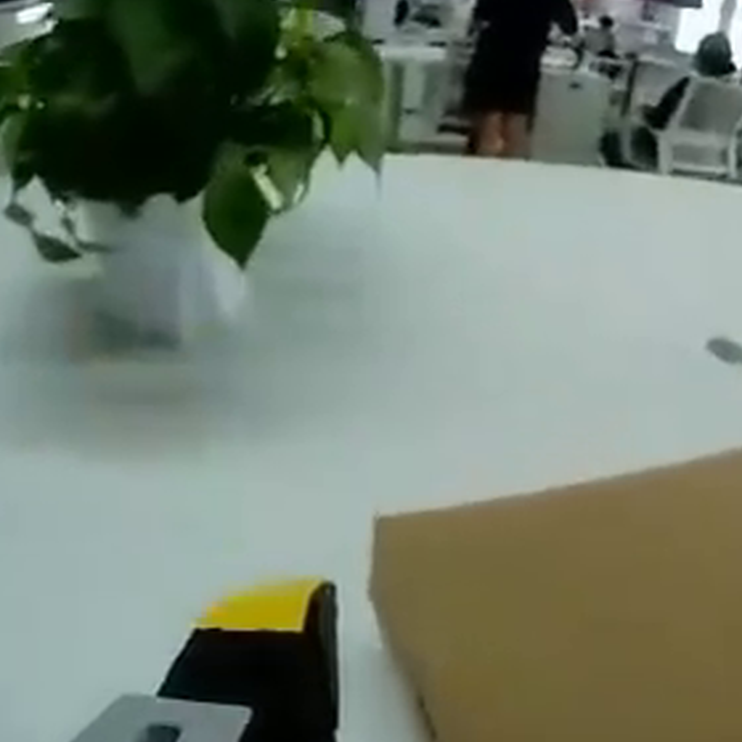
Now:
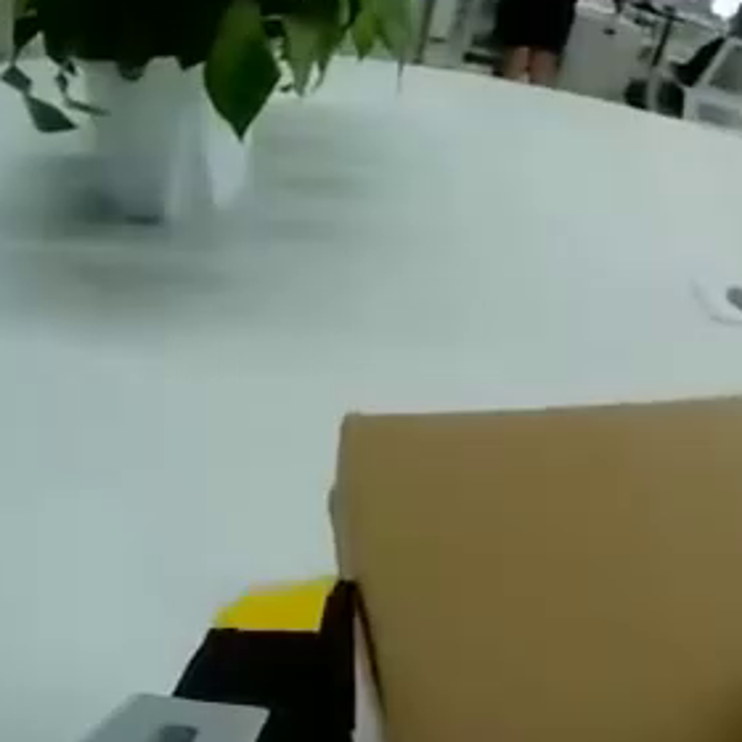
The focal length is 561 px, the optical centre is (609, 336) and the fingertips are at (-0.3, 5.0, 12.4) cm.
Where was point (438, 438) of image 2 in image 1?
[454, 531]
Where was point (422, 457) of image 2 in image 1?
[442, 547]
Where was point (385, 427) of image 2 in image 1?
[413, 524]
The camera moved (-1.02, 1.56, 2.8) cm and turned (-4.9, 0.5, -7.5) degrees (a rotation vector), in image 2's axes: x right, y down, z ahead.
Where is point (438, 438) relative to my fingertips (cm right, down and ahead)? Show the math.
Match in image 1: (454, 531)
Lens distortion: too large to triangulate
Estimated depth ≈ 14.2 cm
Right of the camera ≈ -4.5 cm
Down from the camera ≈ 2.7 cm
Offset = (right, down, depth) - fingertips = (-4.5, 2.7, 14.2) - (-0.3, 5.0, 12.4) = (-4.2, -2.3, 1.8) cm
Between the fingers? no
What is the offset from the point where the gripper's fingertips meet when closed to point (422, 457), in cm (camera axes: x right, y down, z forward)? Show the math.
Match in image 1: (442, 547)
Lens distortion: too large to triangulate
Estimated depth ≈ 13.5 cm
Right of the camera ≈ -4.8 cm
Down from the camera ≈ 3.1 cm
Offset = (right, down, depth) - fingertips = (-4.8, 3.1, 13.5) - (-0.3, 5.0, 12.4) = (-4.5, -1.9, 1.1) cm
Between the fingers? no
